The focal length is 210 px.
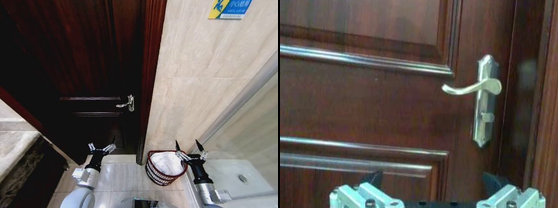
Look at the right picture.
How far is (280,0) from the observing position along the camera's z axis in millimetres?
402

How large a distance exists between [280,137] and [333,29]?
194 millimetres

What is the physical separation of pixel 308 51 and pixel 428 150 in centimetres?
28.1

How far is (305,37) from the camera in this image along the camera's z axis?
1.352 feet

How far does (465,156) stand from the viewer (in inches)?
17.75

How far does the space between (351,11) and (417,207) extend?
358mm

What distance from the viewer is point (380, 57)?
0.423 metres

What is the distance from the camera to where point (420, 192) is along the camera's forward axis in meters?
0.454

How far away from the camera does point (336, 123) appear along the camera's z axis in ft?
1.401

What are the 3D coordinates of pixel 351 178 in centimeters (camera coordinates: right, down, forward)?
(-14.2, 11.7, 44.1)

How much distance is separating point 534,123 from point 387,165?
0.945 ft

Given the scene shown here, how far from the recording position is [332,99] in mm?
422

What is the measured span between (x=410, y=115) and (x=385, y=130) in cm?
5.6

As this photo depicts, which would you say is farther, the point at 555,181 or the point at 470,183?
the point at 470,183

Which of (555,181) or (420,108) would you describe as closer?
(555,181)

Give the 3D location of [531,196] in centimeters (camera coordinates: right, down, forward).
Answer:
(7.4, 4.6, 13.6)

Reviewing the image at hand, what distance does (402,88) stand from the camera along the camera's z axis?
42.9 centimetres

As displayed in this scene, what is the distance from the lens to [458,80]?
43.6cm

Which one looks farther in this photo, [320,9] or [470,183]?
[470,183]

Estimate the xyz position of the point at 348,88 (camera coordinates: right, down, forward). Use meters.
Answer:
(-0.140, -0.023, 0.422)

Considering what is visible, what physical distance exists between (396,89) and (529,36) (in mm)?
260
